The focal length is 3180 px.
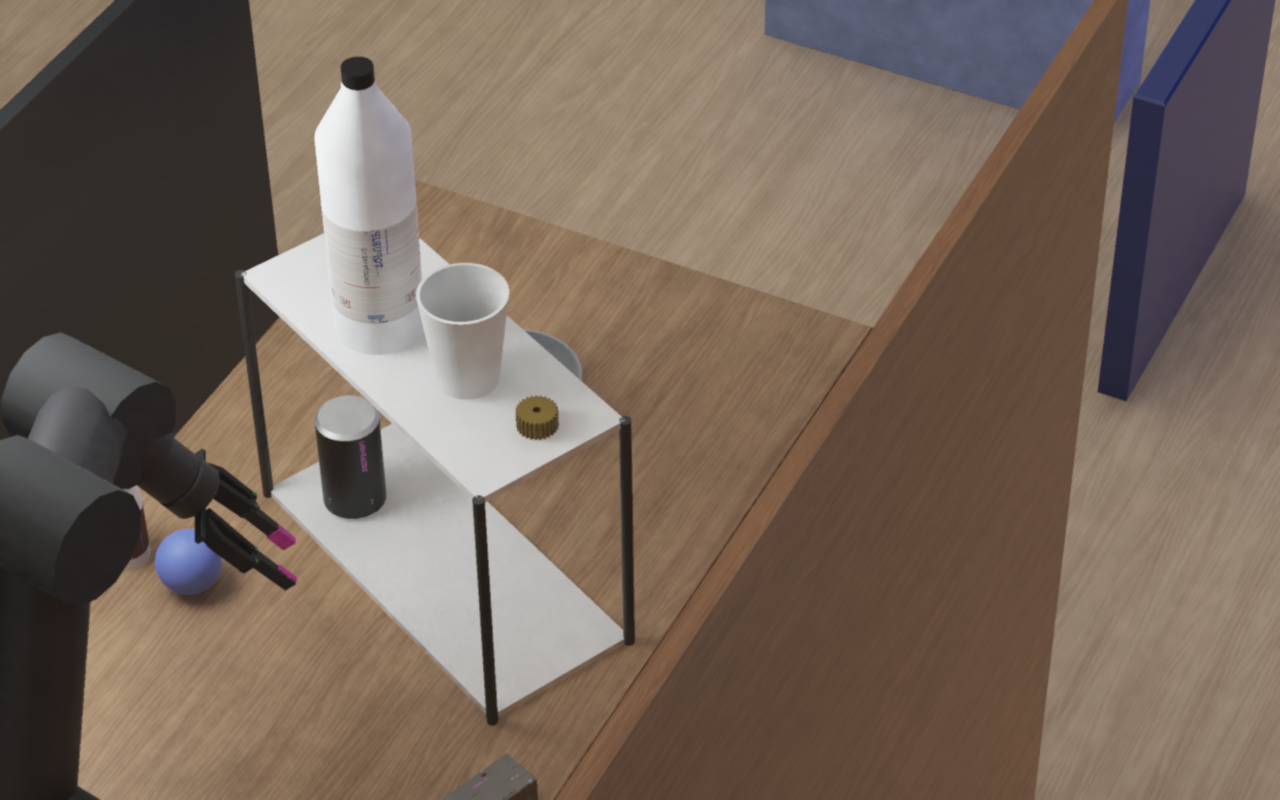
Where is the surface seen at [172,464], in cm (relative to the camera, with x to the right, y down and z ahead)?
(-42.9, 5.9, 291.9)

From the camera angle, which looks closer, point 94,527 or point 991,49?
point 94,527

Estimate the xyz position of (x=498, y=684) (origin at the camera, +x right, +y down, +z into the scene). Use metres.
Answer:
(-0.139, 0.280, 3.125)

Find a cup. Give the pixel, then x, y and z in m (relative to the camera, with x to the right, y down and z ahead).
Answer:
(464, 327), at (-0.161, -0.066, 2.910)

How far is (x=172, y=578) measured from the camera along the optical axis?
318.9 centimetres

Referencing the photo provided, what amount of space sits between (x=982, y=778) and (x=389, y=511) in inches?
30.58

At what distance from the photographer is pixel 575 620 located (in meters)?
3.187

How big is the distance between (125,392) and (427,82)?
2.317 meters

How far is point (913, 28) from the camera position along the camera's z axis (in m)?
5.012

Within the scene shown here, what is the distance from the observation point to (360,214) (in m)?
2.916

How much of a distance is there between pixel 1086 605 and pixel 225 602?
4.737 feet

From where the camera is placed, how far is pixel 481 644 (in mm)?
3024

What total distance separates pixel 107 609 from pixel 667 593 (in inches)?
22.30

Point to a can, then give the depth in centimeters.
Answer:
[350,457], 322.5 centimeters

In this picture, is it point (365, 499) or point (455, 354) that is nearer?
point (455, 354)

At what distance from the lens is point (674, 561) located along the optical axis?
10.683 feet

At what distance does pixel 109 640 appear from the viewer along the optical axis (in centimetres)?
318.4

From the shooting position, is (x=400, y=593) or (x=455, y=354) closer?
(x=455, y=354)

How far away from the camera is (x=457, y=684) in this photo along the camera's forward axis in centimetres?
313.5
